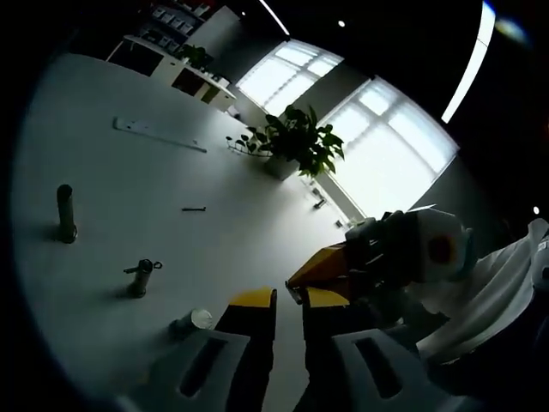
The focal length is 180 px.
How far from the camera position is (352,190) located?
2403 millimetres

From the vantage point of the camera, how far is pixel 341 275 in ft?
0.442

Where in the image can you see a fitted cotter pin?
(153, 265)

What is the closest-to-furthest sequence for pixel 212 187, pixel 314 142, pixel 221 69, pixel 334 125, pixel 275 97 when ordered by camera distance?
pixel 212 187 → pixel 314 142 → pixel 334 125 → pixel 275 97 → pixel 221 69

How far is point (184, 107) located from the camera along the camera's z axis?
1.888ft

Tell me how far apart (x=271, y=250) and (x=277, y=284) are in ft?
0.297

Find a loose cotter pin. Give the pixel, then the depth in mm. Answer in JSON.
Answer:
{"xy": [193, 209], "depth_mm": 292}

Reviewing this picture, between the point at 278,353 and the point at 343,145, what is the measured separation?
265.0cm

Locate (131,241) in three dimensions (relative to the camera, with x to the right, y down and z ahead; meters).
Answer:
(-0.188, 0.039, 0.161)

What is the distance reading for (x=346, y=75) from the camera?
2288 mm

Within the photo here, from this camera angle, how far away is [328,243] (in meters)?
0.757

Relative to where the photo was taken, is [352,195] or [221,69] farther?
[221,69]

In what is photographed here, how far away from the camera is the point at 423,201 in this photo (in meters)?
1.915

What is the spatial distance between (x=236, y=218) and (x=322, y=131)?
616 mm

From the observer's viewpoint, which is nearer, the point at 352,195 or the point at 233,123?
the point at 233,123

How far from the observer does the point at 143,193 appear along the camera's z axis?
21.8 centimetres

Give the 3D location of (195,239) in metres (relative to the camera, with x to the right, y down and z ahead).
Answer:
(-0.139, 0.046, 0.252)

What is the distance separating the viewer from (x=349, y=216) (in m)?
2.359

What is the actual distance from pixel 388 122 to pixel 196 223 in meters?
2.819
